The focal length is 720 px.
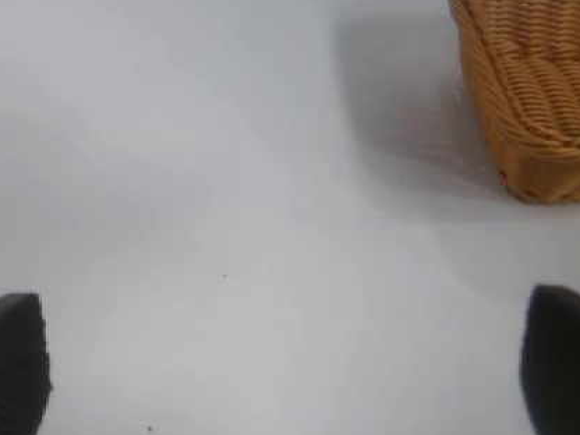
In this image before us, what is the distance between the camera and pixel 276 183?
0.47m

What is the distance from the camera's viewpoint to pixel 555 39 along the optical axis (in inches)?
21.14

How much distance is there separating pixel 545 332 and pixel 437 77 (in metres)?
0.45

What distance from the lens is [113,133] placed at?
1.609ft

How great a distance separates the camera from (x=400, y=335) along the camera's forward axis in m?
0.41

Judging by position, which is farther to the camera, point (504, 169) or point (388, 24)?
point (388, 24)

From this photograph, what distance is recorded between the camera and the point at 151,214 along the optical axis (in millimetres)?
450

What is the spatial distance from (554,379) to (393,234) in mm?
335

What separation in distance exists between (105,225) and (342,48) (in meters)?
0.23

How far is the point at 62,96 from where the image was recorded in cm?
51.0

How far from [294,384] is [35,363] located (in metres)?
0.27

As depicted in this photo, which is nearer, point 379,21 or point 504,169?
point 504,169

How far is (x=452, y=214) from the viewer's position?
0.46 metres

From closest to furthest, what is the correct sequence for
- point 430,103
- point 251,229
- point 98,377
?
point 98,377 < point 251,229 < point 430,103

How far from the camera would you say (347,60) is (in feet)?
1.79

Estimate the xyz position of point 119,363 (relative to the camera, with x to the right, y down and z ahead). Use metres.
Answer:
(-0.091, 0.077, 0.387)

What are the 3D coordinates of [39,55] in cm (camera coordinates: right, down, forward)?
(-18.6, -12.1, 53.4)

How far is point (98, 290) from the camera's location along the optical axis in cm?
41.4

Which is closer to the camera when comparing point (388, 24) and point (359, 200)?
point (359, 200)

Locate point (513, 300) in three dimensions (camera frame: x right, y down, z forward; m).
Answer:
(0.130, 0.048, 0.422)

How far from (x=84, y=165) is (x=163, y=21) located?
15.6 centimetres

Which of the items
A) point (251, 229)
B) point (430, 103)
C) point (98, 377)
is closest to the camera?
point (98, 377)

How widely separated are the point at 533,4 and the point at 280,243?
26.0cm
